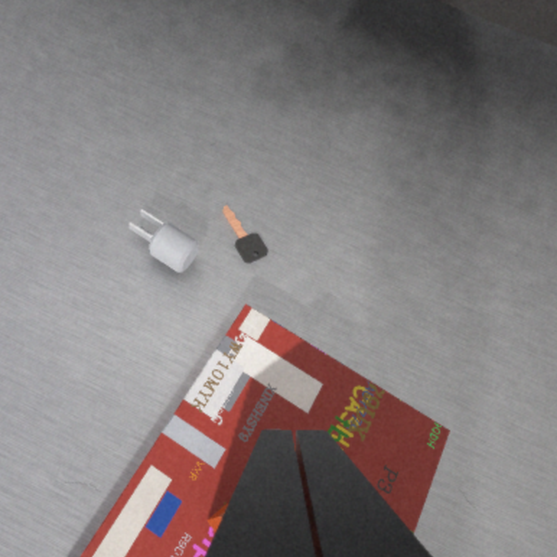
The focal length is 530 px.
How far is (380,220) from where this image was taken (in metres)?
0.41

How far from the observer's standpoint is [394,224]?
40.8cm

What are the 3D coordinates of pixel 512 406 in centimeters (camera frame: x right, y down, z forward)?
(15.2, 8.2, 36.4)

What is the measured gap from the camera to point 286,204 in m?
0.40

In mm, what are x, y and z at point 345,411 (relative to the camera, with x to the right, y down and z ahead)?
(38, 75, 312)

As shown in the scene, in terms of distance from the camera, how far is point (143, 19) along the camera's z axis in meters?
0.45

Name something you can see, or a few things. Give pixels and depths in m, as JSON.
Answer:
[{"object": "key", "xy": [246, 240], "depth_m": 0.372}, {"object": "charger", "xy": [169, 243], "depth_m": 0.334}, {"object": "box", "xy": [211, 459], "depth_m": 0.286}]

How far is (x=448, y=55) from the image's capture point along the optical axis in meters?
0.51

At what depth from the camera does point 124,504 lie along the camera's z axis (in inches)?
10.57

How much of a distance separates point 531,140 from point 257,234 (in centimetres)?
27.7

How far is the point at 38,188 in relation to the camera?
14.11 inches

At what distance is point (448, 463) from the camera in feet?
1.11
